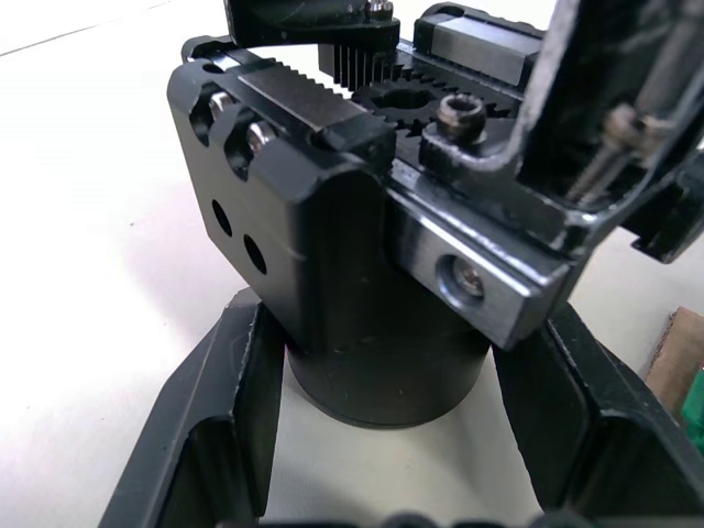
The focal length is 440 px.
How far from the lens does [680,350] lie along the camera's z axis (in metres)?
0.104

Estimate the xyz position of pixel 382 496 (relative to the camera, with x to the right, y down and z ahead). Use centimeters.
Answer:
(0.6, 4.6, 8.3)

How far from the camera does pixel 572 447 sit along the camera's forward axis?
6.1 centimetres

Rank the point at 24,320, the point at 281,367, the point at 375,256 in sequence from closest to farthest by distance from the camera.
the point at 375,256
the point at 281,367
the point at 24,320

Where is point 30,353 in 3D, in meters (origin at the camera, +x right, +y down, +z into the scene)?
(-0.076, 0.022, 0.101)

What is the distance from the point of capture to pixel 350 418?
0.289 feet

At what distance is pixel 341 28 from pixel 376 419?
0.074 m

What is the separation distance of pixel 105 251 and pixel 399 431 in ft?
0.313

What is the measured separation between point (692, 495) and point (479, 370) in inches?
1.78

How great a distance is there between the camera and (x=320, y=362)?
77 millimetres

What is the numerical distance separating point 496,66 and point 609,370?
49mm

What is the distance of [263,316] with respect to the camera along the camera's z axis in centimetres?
7.1

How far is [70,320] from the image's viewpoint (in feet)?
0.351

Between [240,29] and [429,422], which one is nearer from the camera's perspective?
[240,29]

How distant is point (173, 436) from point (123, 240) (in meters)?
0.087

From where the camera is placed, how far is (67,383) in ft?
0.315

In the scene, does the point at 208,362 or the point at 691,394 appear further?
the point at 691,394

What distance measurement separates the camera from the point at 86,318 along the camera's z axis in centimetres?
10.7

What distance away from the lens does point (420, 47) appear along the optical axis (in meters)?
0.076

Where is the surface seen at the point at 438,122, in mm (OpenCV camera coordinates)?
(11, -17, 53)

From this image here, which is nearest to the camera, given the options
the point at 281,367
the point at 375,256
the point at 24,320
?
the point at 375,256

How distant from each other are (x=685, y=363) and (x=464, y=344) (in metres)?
0.067
